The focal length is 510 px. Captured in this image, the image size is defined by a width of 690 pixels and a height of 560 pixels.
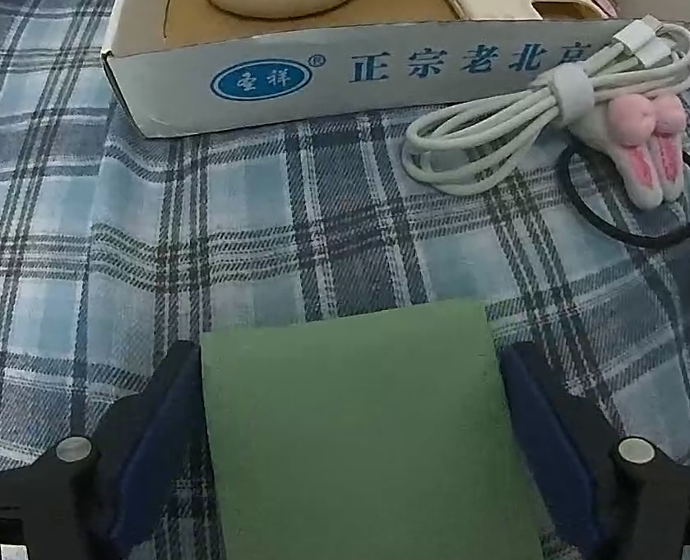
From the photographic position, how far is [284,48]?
0.13 m

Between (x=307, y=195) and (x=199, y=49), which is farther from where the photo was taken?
(x=307, y=195)

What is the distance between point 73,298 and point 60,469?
0.256ft

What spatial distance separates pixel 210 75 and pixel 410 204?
0.07 m

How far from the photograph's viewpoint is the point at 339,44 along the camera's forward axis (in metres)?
0.14

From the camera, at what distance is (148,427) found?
8.5 cm

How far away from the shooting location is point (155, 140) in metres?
0.16

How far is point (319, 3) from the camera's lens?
7.41 inches

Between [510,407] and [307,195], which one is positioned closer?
[510,407]

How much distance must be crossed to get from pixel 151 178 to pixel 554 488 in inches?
5.61

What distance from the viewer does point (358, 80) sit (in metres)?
0.15

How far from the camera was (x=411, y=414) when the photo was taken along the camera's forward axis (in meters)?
0.11

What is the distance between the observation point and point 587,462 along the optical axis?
0.239 ft

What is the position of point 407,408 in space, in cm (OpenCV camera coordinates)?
(1.3, 2.8, 10.7)

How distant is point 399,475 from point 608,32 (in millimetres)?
154

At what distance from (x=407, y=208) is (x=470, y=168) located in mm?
22

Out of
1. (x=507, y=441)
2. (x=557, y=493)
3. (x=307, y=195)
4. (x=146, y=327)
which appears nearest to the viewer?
(x=557, y=493)

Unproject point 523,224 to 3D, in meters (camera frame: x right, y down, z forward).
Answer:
(0.054, -0.016, 0.145)

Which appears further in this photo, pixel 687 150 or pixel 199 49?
pixel 687 150

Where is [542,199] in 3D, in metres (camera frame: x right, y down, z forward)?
(0.062, -0.024, 0.149)

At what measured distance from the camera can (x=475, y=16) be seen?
179 millimetres

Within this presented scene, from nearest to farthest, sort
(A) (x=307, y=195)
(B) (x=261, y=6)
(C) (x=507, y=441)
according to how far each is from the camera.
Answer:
(C) (x=507, y=441) → (A) (x=307, y=195) → (B) (x=261, y=6)
